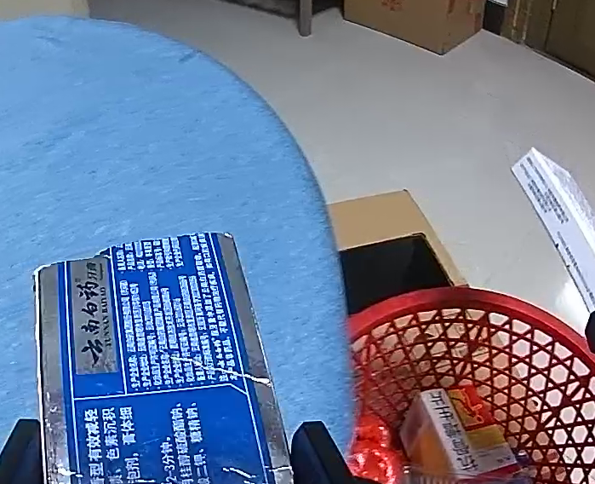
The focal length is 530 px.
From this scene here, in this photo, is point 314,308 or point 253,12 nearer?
point 314,308

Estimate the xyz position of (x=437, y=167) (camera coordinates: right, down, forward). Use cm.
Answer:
(37.5, -19.7, 134.1)

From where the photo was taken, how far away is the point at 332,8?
2.039m

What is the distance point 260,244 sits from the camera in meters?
0.258

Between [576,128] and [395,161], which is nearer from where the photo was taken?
[395,161]

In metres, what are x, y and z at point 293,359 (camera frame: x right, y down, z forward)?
(-0.001, 0.048, 0.214)

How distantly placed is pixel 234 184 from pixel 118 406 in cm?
19.5

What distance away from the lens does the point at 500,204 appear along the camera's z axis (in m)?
1.258

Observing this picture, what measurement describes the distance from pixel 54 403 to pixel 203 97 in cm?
28.8

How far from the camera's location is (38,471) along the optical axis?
91 millimetres

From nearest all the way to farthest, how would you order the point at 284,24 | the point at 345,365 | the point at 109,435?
the point at 109,435
the point at 345,365
the point at 284,24

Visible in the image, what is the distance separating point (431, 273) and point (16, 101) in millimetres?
393

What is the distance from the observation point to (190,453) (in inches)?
4.02

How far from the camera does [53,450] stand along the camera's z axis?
9.6 centimetres

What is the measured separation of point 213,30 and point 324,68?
0.509 metres

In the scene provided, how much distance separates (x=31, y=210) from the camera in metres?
0.270

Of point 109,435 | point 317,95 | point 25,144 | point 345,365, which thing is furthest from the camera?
point 317,95

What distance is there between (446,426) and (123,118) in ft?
1.002

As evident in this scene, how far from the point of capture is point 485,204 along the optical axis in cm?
125.5

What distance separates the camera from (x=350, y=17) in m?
1.937

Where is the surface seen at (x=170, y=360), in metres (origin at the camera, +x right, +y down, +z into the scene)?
(-0.029, 0.028, 0.117)

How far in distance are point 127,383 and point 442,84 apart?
1729 millimetres

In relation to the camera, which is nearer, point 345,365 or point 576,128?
point 345,365
